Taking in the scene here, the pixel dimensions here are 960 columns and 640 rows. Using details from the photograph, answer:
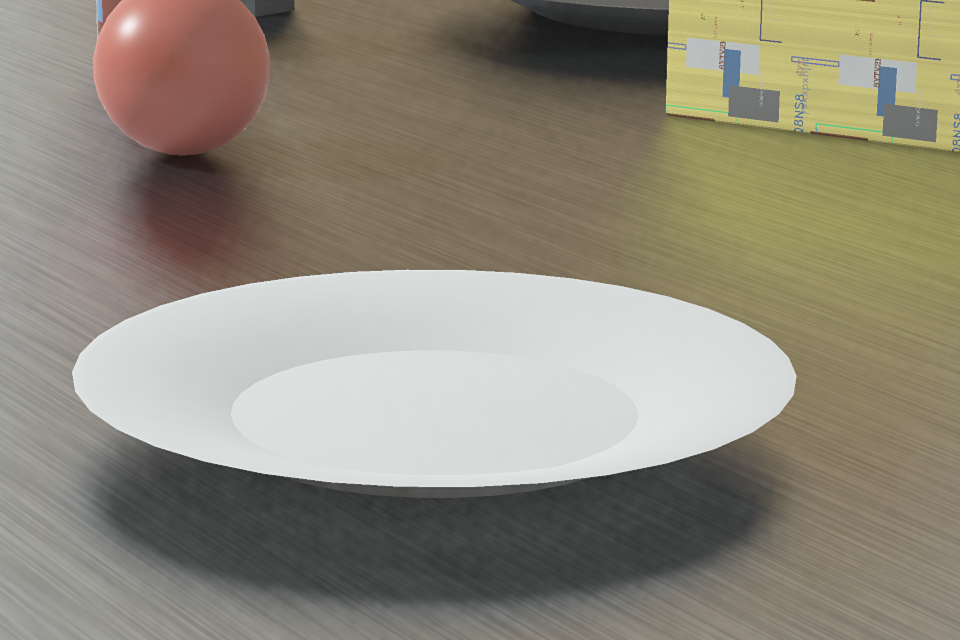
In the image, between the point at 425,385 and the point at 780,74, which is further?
the point at 780,74

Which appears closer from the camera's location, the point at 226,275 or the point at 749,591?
the point at 749,591

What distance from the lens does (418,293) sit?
0.793 metres

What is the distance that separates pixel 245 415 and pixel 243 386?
0.024m

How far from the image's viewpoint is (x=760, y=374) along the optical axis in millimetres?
715

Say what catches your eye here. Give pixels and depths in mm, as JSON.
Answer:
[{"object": "ball", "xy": [181, 72], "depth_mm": 986}]

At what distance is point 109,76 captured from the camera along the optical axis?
3.272 ft

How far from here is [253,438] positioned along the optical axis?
69.5cm

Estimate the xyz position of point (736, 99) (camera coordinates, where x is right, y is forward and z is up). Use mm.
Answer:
(104, 1086, 89)

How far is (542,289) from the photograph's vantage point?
31.23 inches

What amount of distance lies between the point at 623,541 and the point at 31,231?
341 millimetres

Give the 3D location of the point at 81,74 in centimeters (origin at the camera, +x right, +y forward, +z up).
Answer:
(-17.4, 117.4, 10.7)

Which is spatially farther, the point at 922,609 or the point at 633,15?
the point at 633,15

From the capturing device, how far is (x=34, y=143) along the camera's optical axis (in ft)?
3.418

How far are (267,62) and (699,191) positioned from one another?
17.2cm

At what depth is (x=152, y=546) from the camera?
631 millimetres

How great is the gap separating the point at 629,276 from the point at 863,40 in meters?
0.233

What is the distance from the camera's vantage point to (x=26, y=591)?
604 millimetres
